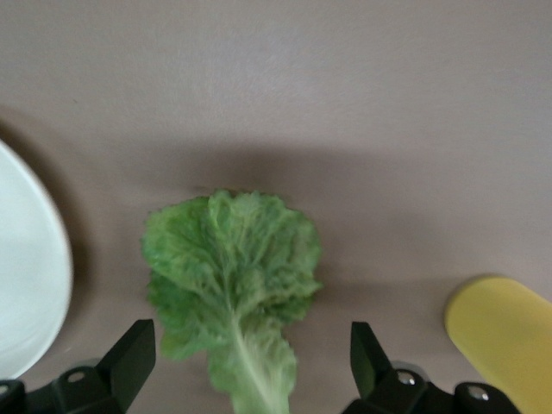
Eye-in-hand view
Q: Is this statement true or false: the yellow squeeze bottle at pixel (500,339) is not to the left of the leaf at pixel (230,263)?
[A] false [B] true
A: B
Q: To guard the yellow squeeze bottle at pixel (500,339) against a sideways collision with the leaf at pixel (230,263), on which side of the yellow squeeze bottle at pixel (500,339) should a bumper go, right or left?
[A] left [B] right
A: A
